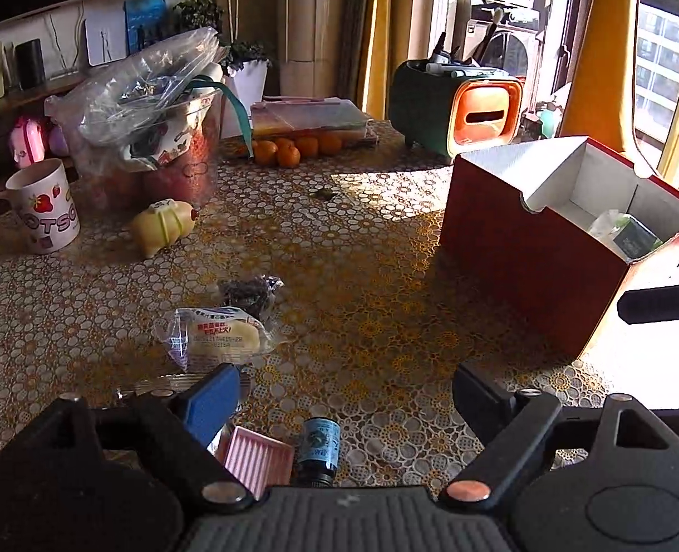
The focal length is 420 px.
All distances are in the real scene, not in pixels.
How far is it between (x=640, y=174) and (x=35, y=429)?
613mm

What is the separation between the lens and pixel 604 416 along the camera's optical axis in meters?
0.079

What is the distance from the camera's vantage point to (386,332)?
0.351 metres

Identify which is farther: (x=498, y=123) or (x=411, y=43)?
(x=411, y=43)

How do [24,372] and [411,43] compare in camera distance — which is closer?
[24,372]

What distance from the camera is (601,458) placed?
0.061 meters

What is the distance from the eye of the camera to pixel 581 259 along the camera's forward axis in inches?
11.56

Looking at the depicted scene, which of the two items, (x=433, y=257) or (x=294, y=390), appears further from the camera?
(x=433, y=257)

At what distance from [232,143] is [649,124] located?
272.6 centimetres

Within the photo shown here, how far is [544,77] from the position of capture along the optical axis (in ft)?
7.144

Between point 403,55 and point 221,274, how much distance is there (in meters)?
1.586

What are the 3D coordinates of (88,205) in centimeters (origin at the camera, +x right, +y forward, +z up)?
(-35.2, 50.2, 9.7)

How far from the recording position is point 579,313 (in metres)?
0.307

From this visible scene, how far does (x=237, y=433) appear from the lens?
247 millimetres

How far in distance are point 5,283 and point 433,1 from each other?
1.767 metres

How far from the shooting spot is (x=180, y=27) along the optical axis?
1.523 metres

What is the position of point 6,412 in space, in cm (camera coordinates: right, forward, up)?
(-27.8, 25.1, -11.5)
